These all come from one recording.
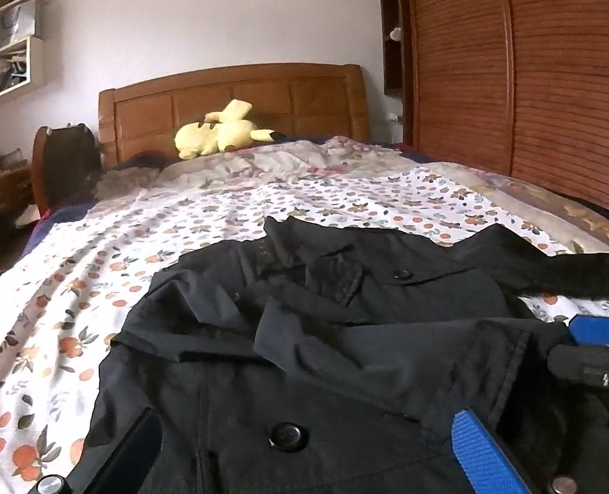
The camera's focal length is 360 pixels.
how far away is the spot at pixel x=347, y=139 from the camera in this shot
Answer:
171 centimeters
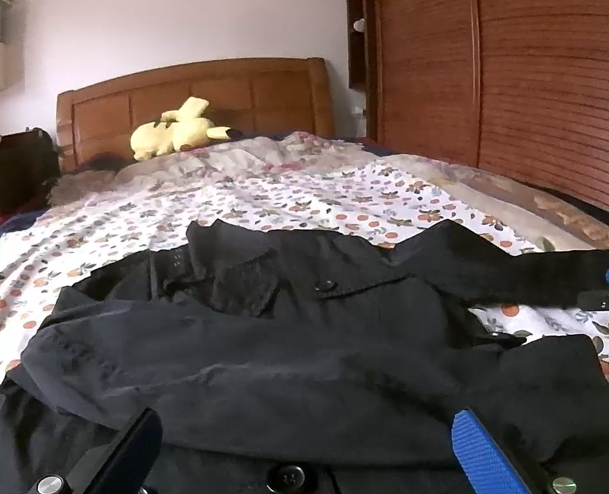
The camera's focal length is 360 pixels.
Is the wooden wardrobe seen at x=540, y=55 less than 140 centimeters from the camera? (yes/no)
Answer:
Yes
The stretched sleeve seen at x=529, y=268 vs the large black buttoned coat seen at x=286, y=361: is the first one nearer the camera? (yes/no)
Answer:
No
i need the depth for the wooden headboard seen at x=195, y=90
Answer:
168 centimeters
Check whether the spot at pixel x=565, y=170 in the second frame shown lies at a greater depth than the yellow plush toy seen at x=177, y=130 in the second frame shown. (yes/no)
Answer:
No
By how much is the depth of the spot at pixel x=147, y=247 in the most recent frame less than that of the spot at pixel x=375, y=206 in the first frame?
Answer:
21 centimeters
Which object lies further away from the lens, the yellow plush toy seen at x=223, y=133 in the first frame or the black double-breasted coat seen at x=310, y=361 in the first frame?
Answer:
The yellow plush toy
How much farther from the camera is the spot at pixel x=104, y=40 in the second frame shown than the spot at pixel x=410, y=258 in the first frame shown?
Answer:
100 centimeters
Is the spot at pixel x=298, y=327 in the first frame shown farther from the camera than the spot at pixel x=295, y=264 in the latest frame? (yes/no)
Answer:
No
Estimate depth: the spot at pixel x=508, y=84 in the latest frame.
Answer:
85 centimeters
